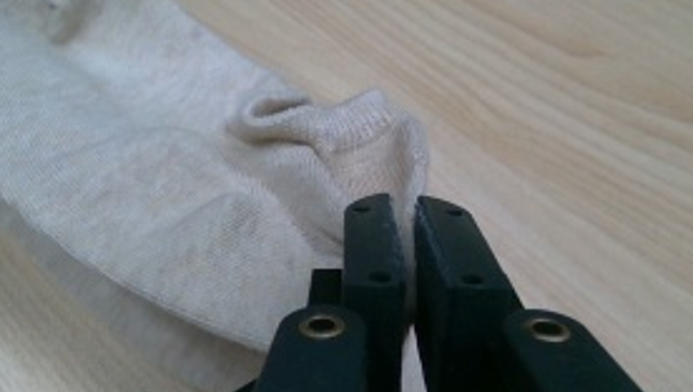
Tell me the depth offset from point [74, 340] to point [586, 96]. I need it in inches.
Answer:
About 2.9 in further away.
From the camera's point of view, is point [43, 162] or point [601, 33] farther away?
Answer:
point [601, 33]
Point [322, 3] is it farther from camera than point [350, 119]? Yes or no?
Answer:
yes
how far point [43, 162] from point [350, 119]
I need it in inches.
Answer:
About 2.6 in, straight-line.
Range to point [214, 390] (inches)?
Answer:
Close to 4.5 in.
